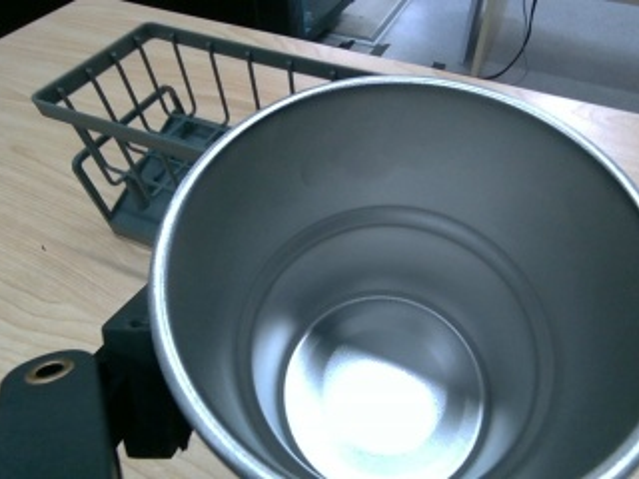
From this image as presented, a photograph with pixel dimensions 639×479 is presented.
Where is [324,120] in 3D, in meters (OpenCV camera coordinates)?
(0.001, -0.020, 0.074)

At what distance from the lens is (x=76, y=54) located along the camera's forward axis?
462mm

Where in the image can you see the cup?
[416, 290]

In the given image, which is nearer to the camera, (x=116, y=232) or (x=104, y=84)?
(x=116, y=232)

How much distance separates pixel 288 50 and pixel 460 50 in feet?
5.029

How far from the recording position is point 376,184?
0.085 metres

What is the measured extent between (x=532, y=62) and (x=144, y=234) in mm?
1799

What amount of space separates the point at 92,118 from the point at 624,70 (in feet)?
6.464

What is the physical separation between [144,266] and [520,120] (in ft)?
0.867

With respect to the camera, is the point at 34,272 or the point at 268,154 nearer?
the point at 268,154

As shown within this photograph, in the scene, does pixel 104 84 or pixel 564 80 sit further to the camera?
pixel 564 80

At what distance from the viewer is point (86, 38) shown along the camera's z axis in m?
0.481

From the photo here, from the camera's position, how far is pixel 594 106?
0.363 meters

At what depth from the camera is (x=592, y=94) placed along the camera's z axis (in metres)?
1.495

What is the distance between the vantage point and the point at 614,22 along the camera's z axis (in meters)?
1.808

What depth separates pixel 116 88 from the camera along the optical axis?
0.420 metres

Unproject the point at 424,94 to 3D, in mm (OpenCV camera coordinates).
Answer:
(18, -25, 72)

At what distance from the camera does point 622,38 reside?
5.642 feet
